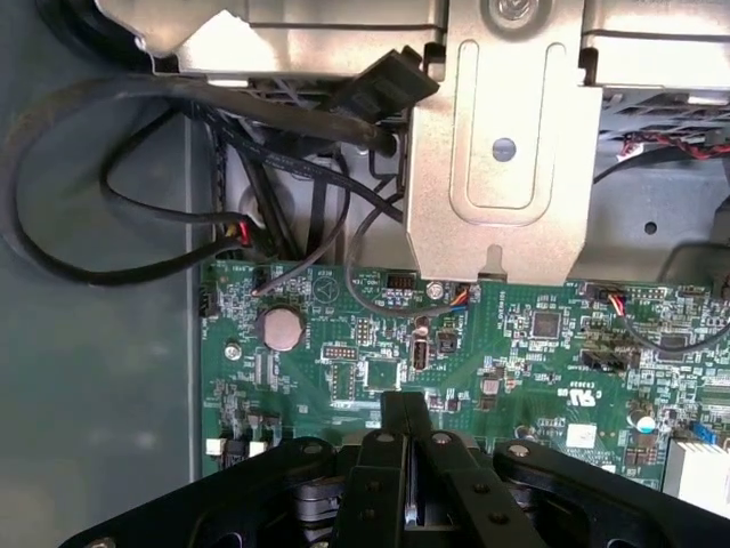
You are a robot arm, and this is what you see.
How far off is the spot at pixel (282,380) from whoever took this picture? Reply in plain English. -> That's 0.216 m.
From the camera's point of view, which is nearer: the spot at pixel (129,352) or the green board near (342,343)? Reply in plain English. -> The spot at pixel (129,352) is nearer.
Depth check: which is nearer the camera, the spot at pixel (649,333) or the spot at pixel (364,90)? Reply in plain English. -> The spot at pixel (364,90) is closest.
Say which is nearer to the lens: the spot at pixel (572,499) or the spot at pixel (469,267). Reply in plain English. -> It's the spot at pixel (572,499).
Compute the norm of the vector from the green board near (342,343) to the spot at pixel (282,380). Reply in plain English. -> Around 0.035 m, point to point.
Report the depth value at the spot at pixel (559,428). Reply in plain English. -> 0.211 m.
dist the spot at pixel (559,428) to the spot at pixel (129,352)? Reply in plain English. -> Roughly 0.189 m in a straight line.
